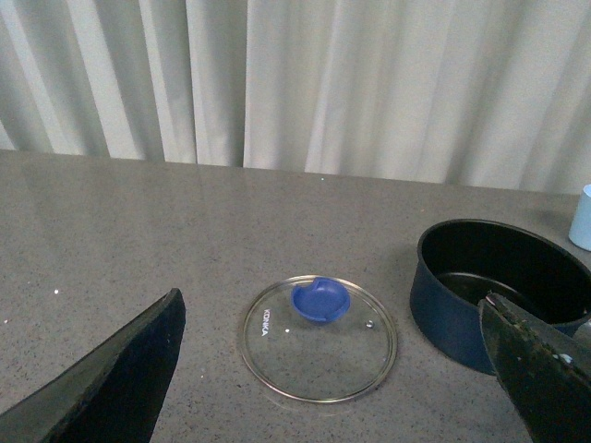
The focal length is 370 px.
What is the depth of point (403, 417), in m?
0.322
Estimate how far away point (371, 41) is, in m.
0.628
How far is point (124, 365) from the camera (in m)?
0.071
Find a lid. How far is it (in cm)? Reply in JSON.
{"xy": [327, 351], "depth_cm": 38.1}
